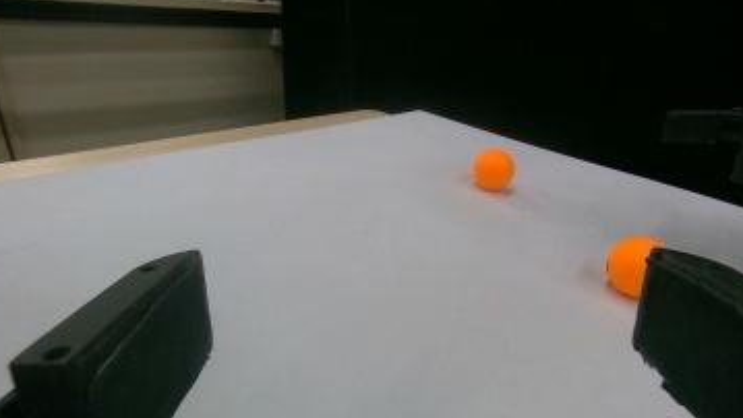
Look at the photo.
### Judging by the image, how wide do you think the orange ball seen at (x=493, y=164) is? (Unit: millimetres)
Somewhere near 39 mm.

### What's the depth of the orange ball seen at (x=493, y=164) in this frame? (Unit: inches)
I'd estimate 16.9 in.

